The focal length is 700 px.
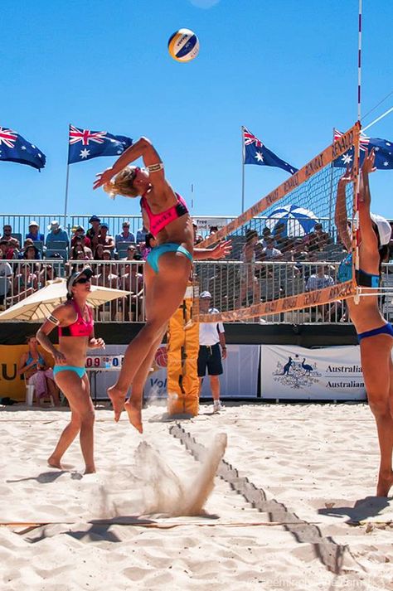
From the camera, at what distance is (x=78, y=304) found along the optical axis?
19.8ft

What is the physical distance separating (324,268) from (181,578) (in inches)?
367

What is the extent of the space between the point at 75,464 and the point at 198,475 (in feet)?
6.77

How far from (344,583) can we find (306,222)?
32.9 feet

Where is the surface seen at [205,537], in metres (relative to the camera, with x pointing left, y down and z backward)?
(-0.05, 1.31, -3.79)

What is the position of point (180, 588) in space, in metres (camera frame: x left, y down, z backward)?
(0.07, 1.31, -3.11)

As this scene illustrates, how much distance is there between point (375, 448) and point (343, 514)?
295cm

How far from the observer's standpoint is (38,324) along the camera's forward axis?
12.0 meters

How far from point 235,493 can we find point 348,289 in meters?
1.80

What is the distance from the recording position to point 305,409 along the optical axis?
437 inches

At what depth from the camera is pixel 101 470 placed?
6.06m

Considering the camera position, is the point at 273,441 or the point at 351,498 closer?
the point at 351,498

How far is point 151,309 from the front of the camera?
437cm

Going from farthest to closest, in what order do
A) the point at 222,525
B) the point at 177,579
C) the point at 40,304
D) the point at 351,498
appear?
1. the point at 40,304
2. the point at 351,498
3. the point at 222,525
4. the point at 177,579

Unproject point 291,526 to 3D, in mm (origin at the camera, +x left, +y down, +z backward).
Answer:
(-545, 1328, -4008)

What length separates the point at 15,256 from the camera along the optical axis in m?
13.0

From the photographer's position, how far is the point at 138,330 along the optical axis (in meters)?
12.0

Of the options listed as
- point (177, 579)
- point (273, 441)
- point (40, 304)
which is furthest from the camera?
point (40, 304)

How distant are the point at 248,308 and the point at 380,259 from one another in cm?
192

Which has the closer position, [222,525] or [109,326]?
[222,525]

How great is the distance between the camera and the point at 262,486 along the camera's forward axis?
5.34 metres

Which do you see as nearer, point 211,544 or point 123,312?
point 211,544

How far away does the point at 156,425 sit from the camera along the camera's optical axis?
9.35 meters
